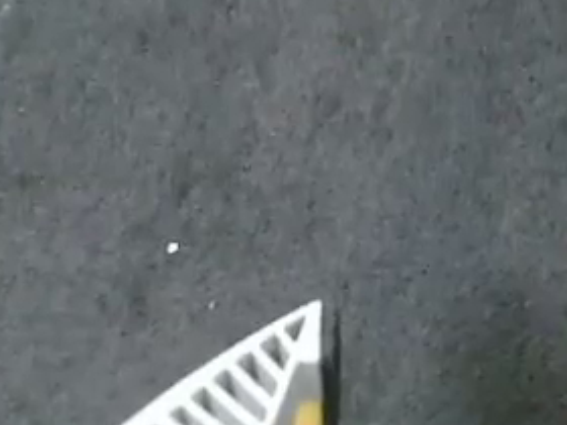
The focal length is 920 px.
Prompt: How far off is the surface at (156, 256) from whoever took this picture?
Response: 16.4 cm.

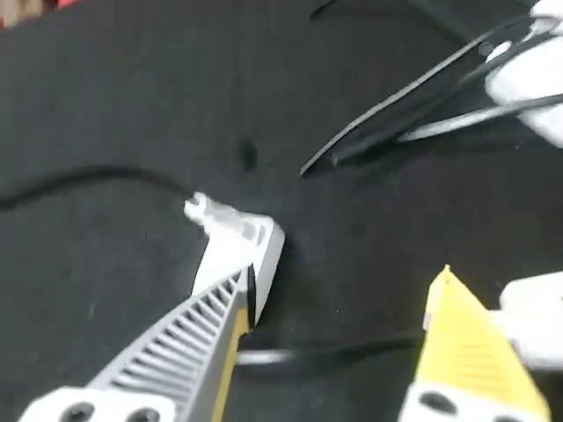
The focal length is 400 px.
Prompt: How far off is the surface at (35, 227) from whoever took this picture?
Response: 24.6 cm.

